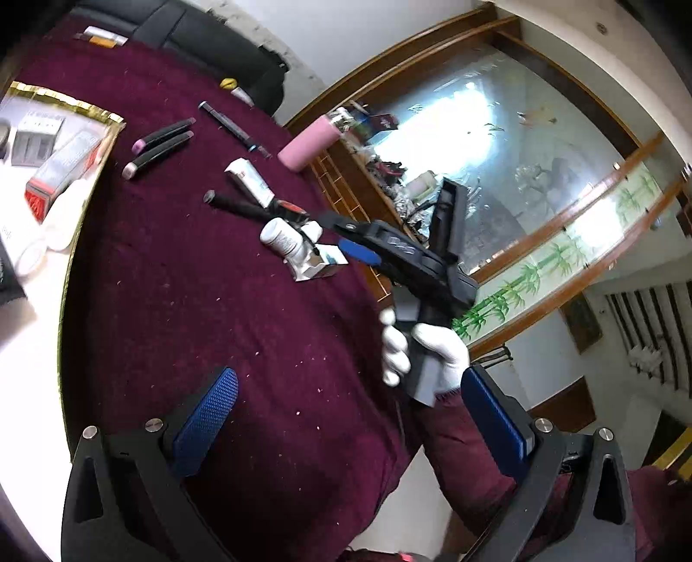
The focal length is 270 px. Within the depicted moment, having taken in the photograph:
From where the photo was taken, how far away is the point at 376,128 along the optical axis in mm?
1170

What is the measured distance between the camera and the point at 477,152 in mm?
987

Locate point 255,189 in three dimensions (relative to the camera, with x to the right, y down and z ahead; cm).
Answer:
(-12.8, -14.2, 34.1)

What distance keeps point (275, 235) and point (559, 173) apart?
1.204 meters

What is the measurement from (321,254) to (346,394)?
192 mm

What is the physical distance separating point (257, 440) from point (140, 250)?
0.178m

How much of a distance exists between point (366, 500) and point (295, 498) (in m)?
0.097

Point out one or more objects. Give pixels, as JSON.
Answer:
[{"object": "glass-fronted cabinet", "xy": [519, 151]}, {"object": "gold-edged tray", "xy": [93, 115]}]

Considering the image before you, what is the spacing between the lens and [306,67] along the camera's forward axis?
122.3 centimetres

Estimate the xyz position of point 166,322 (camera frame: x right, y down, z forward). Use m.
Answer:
(-0.133, 0.023, 0.162)

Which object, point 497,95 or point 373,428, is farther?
point 497,95

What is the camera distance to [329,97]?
1295mm

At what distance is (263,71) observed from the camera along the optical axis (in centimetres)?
102.4

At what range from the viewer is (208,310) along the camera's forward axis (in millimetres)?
202

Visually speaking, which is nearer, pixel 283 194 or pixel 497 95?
pixel 283 194

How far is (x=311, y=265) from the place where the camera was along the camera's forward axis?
0.355 metres

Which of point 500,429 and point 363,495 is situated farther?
point 363,495

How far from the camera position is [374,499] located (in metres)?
0.222
